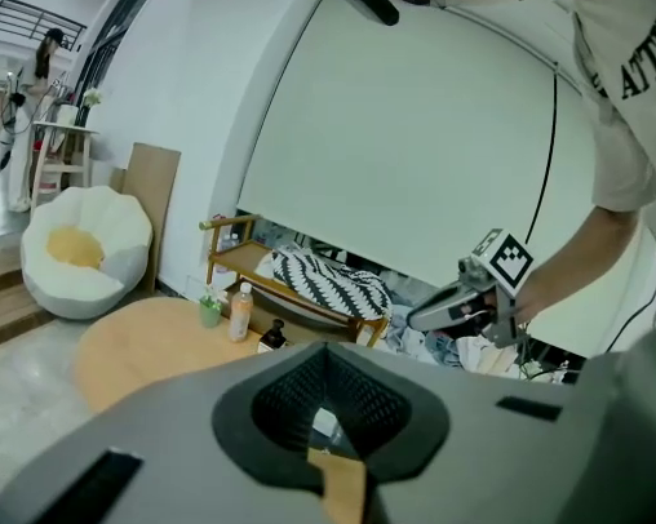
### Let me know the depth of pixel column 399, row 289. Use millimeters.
About 1507 mm from the camera.

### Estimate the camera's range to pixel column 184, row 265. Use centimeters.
That's 111.4 cm.

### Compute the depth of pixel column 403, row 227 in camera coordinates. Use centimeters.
Estimated at 102.3 cm.

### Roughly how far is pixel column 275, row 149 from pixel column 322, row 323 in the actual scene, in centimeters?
Close to 102.9 cm.

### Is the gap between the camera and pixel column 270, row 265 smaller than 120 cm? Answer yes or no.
yes

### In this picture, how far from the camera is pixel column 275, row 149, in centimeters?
I'd say 103.2 cm.

